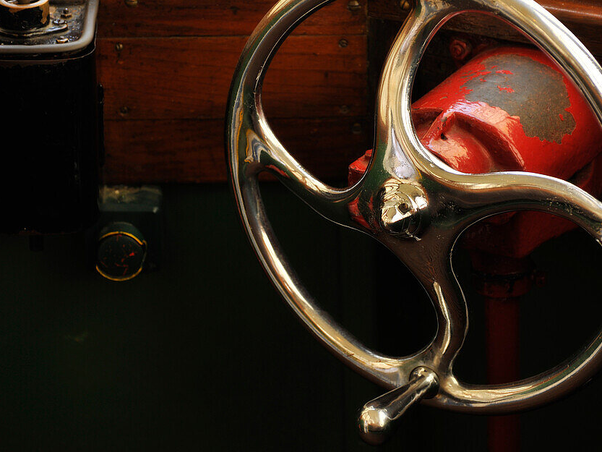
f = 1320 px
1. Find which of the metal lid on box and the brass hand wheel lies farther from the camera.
The metal lid on box.
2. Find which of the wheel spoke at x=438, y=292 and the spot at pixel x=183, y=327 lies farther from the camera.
The spot at pixel x=183, y=327.
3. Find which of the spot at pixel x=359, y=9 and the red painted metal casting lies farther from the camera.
The spot at pixel x=359, y=9.
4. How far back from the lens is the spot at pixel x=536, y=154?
About 1.064 meters.
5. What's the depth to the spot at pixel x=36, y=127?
About 1.198 meters.
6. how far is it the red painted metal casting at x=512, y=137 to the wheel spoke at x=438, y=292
About 0.138 meters.
